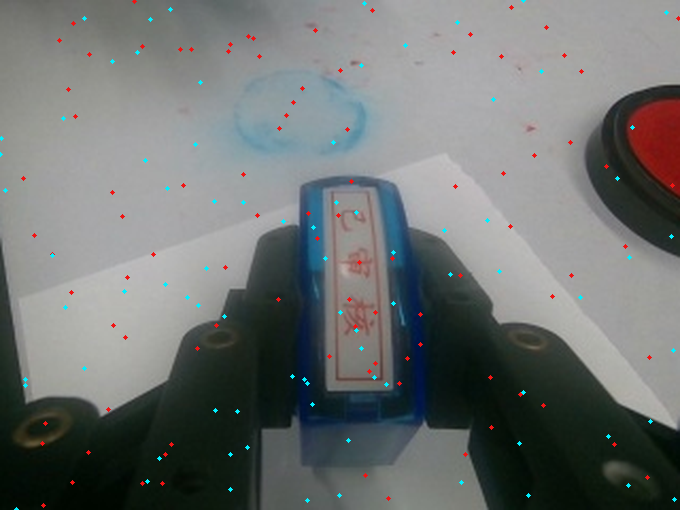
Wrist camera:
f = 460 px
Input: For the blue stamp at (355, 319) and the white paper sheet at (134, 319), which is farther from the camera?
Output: the white paper sheet
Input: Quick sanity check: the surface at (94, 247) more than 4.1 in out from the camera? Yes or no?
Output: yes
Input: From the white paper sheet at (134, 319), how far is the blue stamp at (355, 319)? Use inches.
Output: approx. 2.8 in
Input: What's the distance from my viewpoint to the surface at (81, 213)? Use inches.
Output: approx. 5.5 in
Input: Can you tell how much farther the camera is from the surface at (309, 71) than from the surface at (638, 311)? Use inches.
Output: approx. 1.6 in
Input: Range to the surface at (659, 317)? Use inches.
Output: approx. 5.5 in
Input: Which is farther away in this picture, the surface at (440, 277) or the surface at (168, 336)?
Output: the surface at (168, 336)
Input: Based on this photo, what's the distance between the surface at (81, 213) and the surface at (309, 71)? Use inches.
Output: approx. 3.9 in
